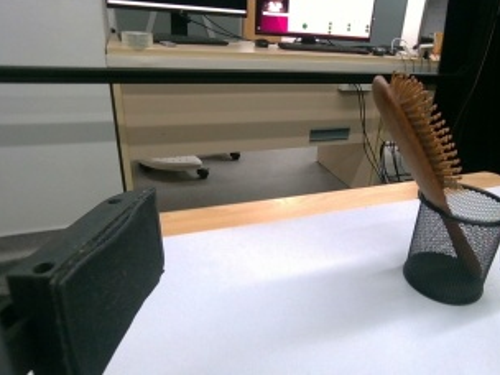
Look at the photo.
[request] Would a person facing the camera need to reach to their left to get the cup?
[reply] Yes
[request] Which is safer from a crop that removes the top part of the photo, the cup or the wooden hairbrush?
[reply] The cup
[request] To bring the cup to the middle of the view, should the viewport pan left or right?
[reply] Right
